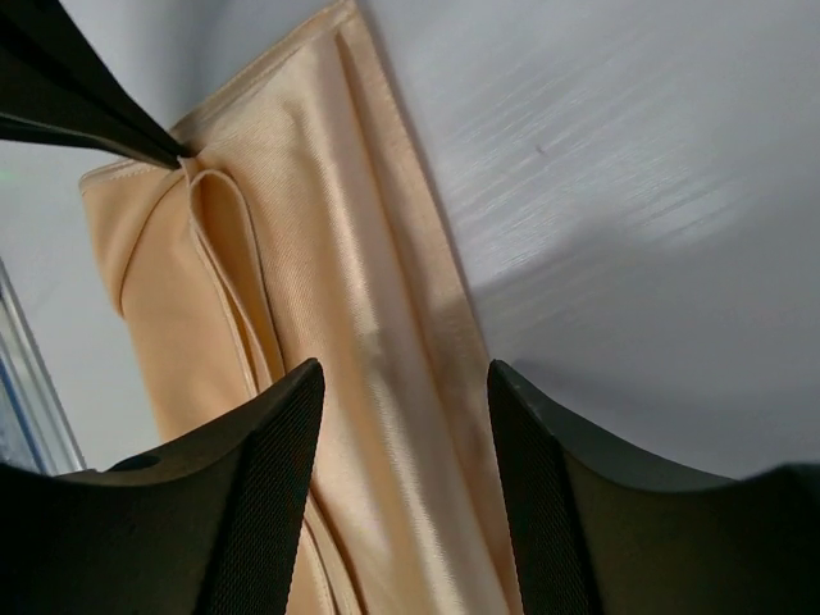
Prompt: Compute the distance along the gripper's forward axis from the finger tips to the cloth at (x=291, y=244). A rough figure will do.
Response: About 2 in

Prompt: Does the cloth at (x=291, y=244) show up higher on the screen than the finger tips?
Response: Yes

